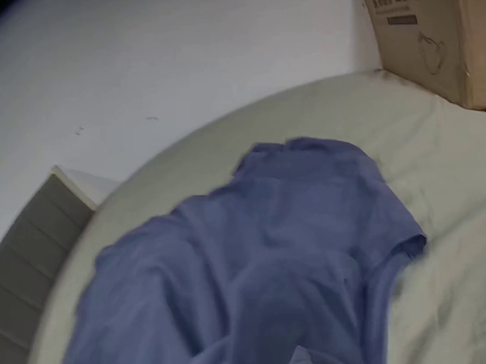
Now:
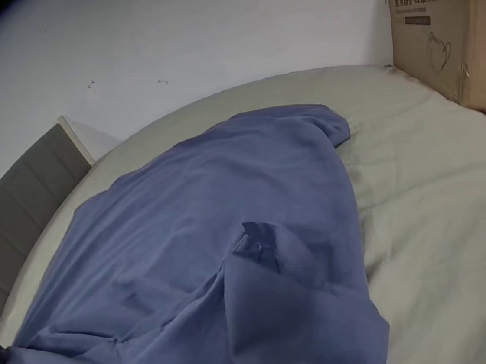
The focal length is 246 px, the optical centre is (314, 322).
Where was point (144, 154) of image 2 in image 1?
[148, 201]
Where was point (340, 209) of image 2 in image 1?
[382, 274]
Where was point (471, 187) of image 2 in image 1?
out of view
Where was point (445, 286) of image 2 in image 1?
out of view
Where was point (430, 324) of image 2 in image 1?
out of view
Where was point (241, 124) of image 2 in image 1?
[247, 165]
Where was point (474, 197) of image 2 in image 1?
out of view
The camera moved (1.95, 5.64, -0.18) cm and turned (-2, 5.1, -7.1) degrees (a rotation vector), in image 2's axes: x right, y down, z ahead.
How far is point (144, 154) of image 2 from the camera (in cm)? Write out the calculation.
Match in image 1: (148, 201)
Lens distortion: too large to triangulate
Estimated depth: about 42.7 cm
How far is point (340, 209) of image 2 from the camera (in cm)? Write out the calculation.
Match in image 1: (382, 274)
Lens distortion: too large to triangulate
Estimated depth: about 19.3 cm
